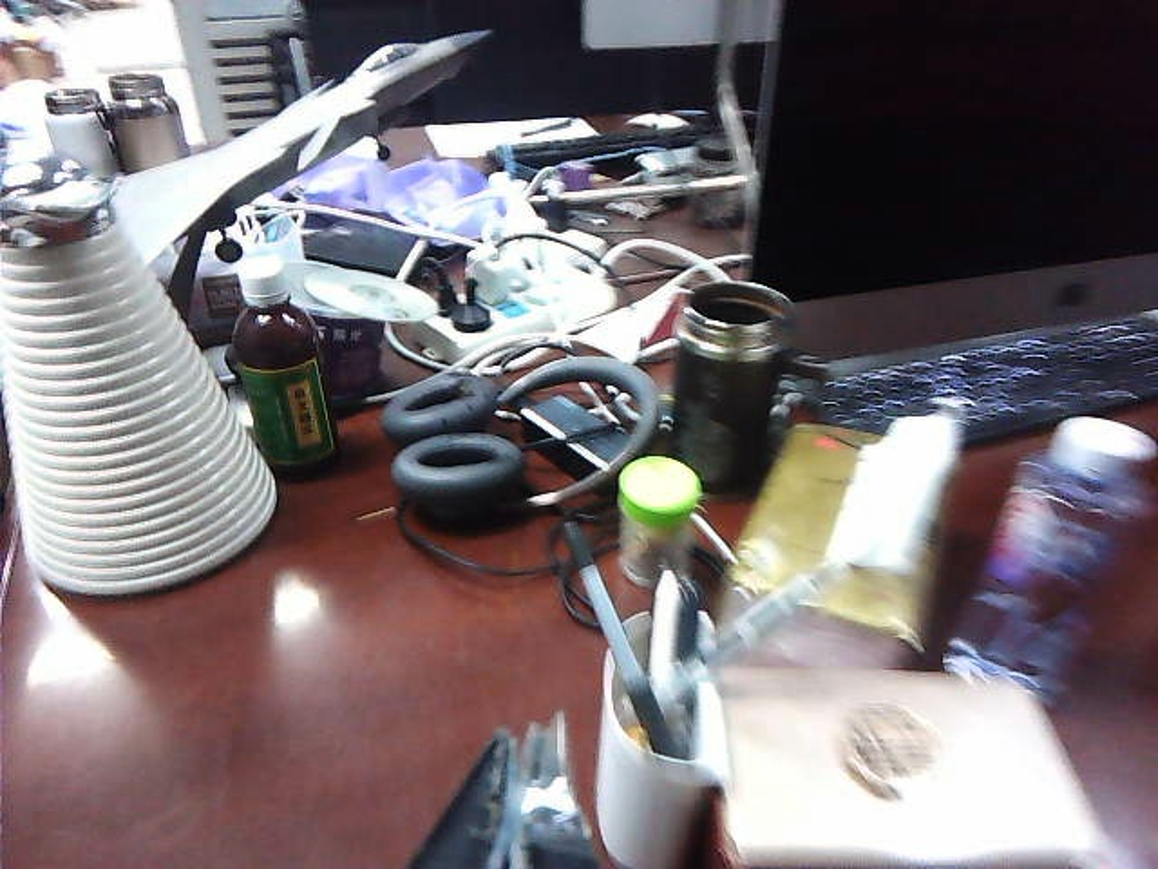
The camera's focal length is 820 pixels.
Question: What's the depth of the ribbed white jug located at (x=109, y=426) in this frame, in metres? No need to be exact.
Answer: 0.52 m.

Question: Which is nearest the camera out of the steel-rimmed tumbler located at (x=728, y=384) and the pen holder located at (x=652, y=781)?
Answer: I'd say the pen holder.

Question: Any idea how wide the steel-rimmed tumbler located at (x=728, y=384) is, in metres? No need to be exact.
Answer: It's about 0.07 m across.

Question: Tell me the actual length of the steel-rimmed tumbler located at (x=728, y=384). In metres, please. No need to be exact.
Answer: I make the steel-rimmed tumbler located at (x=728, y=384) about 0.16 m.

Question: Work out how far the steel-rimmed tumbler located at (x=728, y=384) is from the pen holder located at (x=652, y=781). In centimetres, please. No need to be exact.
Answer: About 30 cm apart.

